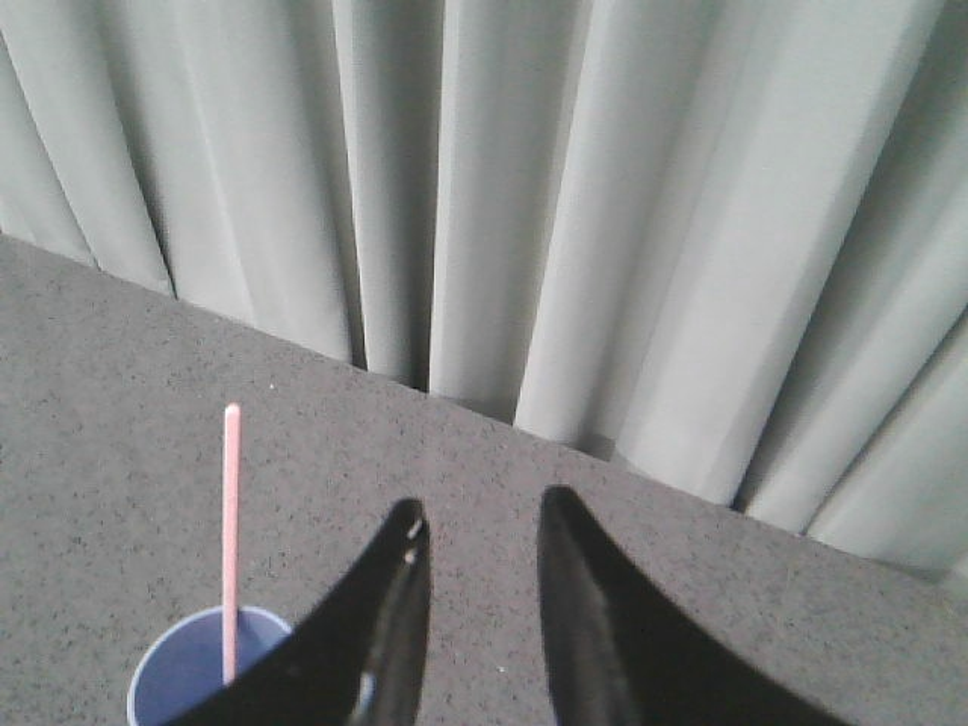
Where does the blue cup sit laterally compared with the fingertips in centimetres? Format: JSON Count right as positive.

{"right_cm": -15.1}

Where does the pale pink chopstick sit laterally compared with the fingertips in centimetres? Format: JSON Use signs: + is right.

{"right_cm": -11.7}

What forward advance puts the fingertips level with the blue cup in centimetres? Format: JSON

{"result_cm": 18.8}

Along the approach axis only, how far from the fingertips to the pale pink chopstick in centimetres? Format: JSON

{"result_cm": 21.1}

